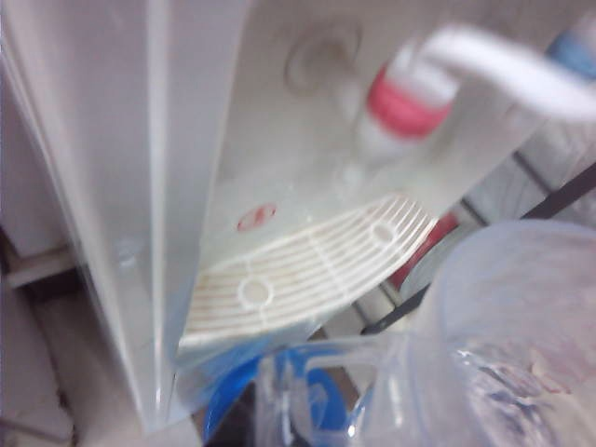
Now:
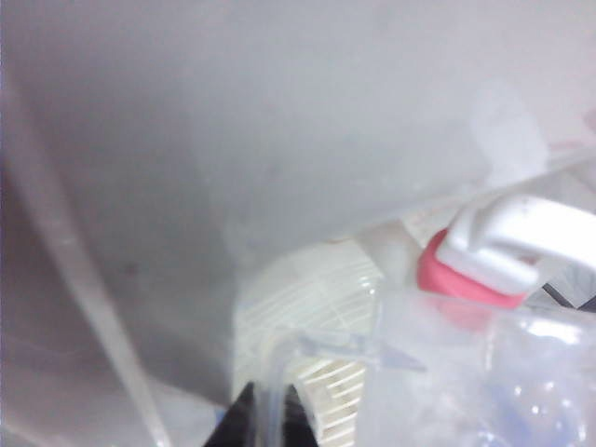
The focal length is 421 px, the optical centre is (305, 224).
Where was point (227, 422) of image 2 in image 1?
on the gripper
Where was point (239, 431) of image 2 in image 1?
on the gripper
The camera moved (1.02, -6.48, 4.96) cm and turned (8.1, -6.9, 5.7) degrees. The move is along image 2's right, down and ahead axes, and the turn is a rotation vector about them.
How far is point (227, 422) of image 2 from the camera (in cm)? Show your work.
Match in image 1: it moves with the camera, so can't triangulate
Estimated depth ≈ 8.1 cm
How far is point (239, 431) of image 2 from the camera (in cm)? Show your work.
Match in image 1: it moves with the camera, so can't triangulate
Estimated depth ≈ 7.9 cm
